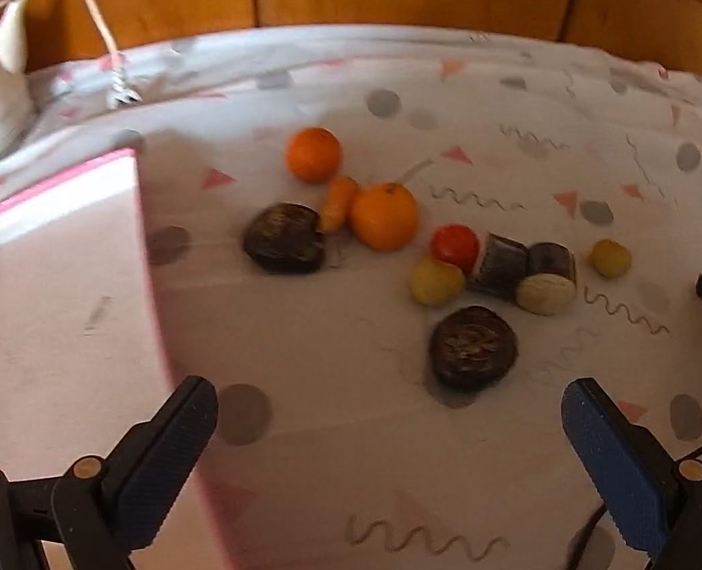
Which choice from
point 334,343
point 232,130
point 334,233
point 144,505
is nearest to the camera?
point 144,505

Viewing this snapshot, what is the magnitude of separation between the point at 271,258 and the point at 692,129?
0.52m

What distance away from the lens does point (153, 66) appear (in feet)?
1.25

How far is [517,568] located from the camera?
0.14m

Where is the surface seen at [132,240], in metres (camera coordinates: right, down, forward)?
(-0.141, -0.026, 0.239)

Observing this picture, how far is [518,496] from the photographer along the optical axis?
0.16 metres

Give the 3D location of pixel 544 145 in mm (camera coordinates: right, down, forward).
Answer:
(173, -124, 328)

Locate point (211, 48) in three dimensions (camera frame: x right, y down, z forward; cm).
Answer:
(-15.9, -25.5, 38.2)

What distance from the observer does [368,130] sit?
12.62 inches

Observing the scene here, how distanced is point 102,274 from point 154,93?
9.35 inches

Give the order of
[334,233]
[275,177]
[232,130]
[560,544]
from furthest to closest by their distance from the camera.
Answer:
1. [232,130]
2. [275,177]
3. [334,233]
4. [560,544]

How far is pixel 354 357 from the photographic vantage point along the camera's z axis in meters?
0.20

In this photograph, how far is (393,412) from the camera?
0.615 ft

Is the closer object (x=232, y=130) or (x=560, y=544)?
(x=560, y=544)

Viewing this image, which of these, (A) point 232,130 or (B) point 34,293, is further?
(A) point 232,130

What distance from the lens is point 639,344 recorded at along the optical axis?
20.8 cm

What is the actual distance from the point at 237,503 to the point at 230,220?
0.17m

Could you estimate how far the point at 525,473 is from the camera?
166mm

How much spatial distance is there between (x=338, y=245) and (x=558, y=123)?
0.840ft

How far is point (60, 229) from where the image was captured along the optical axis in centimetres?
24.5

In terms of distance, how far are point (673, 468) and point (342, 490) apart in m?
0.14

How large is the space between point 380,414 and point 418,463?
0.096ft

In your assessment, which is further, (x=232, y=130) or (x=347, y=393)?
(x=232, y=130)
